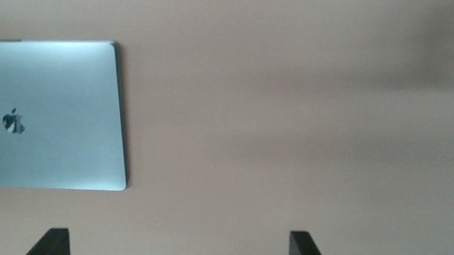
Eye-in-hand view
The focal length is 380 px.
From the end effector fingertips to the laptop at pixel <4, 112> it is 0.440 m.
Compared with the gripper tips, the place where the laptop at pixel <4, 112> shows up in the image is higher.
